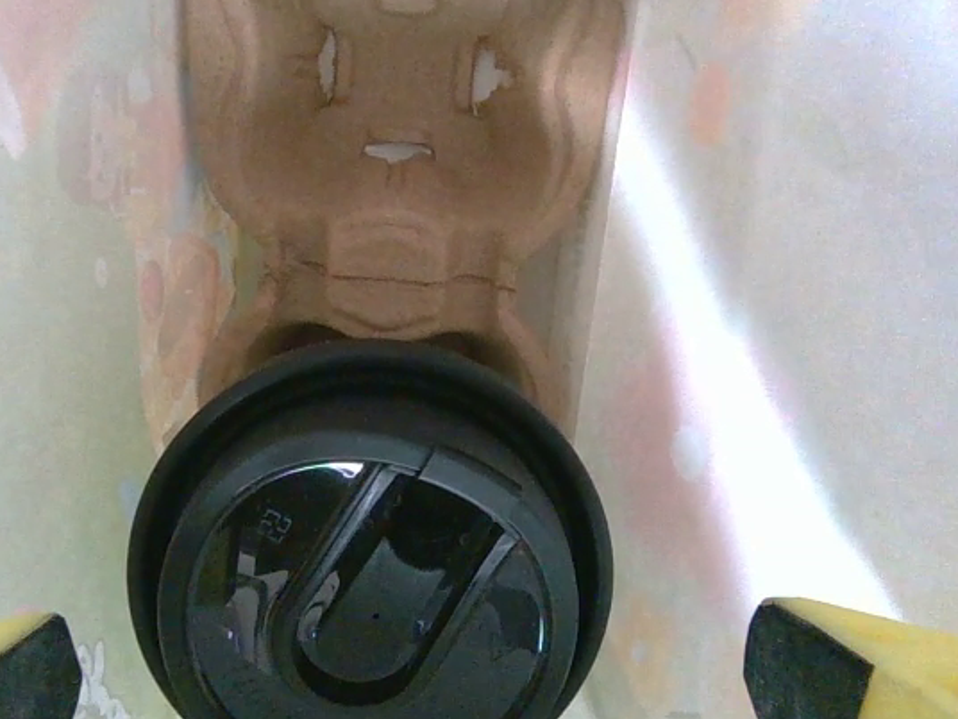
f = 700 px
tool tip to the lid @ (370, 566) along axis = 0.019 m
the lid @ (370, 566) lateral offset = left 0.006 m
